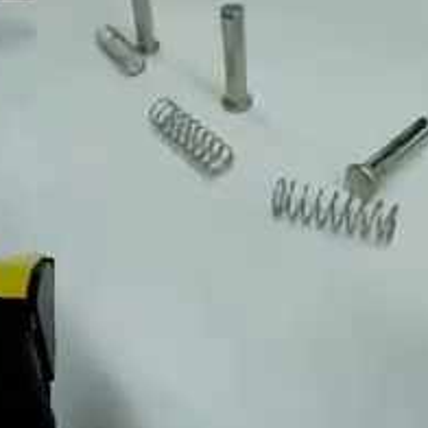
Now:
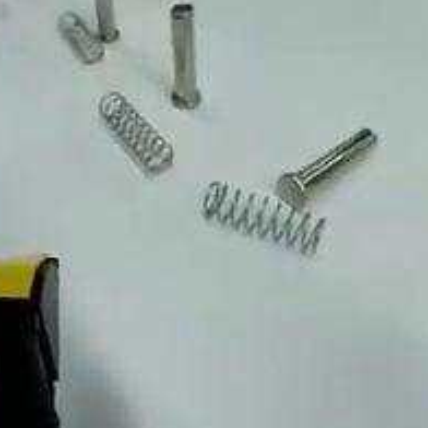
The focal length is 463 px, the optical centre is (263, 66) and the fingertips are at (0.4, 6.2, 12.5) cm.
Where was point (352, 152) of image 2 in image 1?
[413, 141]
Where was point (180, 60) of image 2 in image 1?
[230, 63]
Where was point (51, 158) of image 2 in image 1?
[101, 168]
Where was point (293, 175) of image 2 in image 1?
[360, 166]
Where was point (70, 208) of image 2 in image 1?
[125, 217]
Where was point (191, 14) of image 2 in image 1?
[240, 14]
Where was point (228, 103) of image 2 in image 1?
[278, 104]
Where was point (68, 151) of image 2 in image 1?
[117, 162]
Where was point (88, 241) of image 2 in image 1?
[146, 247]
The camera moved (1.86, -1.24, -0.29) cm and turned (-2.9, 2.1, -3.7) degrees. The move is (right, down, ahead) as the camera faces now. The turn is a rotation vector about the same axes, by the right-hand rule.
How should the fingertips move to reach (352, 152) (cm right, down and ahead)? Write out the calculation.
Same point in image 1: (413, 141)
Lens distortion: too large to triangulate
Estimated depth ≈ 22.2 cm
Right of the camera ≈ 4.4 cm
Down from the camera ≈ 4.2 cm
Offset = (right, down, depth) - fingertips = (4.4, 4.2, 22.2) - (0.4, 6.2, 12.5) = (4.0, -2.0, 9.7) cm
Would closing now pinch that exact spot? no
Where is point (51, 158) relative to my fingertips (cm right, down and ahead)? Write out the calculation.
Same point in image 1: (101, 168)
Lens distortion: too large to triangulate
Estimated depth ≈ 21.2 cm
Right of the camera ≈ -10.7 cm
Down from the camera ≈ 4.6 cm
Offset = (right, down, depth) - fingertips = (-10.7, 4.6, 21.2) - (0.4, 6.2, 12.5) = (-11.1, -1.6, 8.7) cm
Would closing now pinch that exact spot? no
